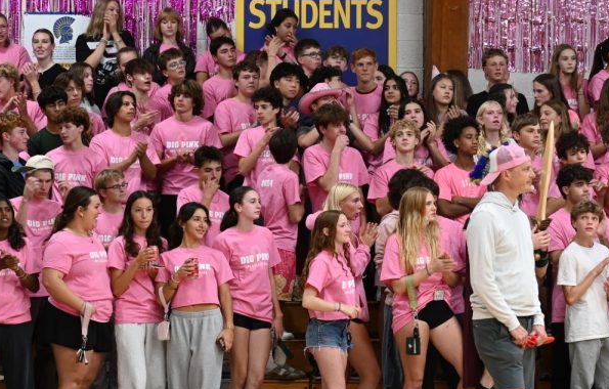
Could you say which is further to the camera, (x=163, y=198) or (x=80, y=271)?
(x=163, y=198)

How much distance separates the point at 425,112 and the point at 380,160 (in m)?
0.79

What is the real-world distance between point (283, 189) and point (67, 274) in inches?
74.2

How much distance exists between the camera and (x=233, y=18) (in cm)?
1448

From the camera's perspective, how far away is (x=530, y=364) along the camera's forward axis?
8697 millimetres

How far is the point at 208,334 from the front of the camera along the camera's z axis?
9.18 m

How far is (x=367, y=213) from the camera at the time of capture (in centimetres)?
1078

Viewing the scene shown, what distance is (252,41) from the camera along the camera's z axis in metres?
14.5

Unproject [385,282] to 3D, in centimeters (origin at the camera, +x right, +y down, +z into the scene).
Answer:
(50, 54, 918)

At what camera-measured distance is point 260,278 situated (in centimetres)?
940

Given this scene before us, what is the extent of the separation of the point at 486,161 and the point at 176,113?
4236 mm

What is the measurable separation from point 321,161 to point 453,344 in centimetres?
209

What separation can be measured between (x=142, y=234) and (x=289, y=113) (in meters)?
2.57

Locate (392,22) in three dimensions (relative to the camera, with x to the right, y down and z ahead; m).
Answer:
(0.87, -1.71, 14.56)

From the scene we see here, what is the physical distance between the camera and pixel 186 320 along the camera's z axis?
9.21m

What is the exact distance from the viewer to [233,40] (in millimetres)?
13443

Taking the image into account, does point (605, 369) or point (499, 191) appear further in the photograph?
point (605, 369)

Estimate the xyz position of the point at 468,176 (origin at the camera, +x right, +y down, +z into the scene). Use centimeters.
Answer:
(112, -12, 1014)

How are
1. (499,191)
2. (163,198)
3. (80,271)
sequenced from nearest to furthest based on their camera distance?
(499,191), (80,271), (163,198)

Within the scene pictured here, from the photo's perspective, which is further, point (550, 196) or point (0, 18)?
point (0, 18)

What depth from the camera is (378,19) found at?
14.6 m

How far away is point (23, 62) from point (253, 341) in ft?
16.6

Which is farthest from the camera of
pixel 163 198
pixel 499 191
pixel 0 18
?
pixel 0 18
